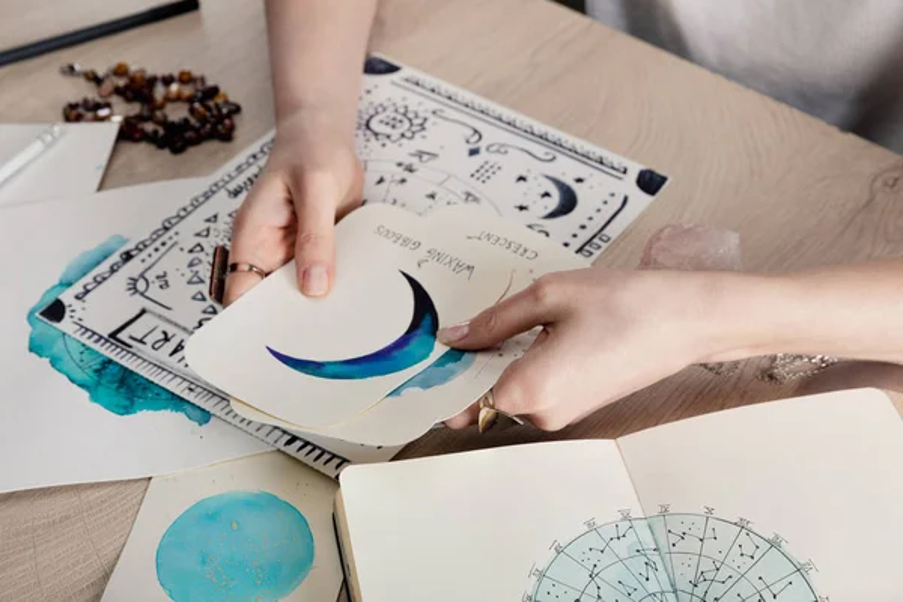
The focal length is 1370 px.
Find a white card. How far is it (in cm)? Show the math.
Location: (452, 364)
Endpoints: (364, 443), (542, 235)
Apparent size = sqrt((542 - 364)**2 + (443 - 235)**2) = 274 px
Physical size ~ 14.0 cm
Depth = focal length * physical size / apparent size = 1370 * 14.0 / 274 = 70.0 cm
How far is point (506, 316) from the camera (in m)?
0.690
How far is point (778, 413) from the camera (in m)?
0.690
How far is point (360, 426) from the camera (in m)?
0.682
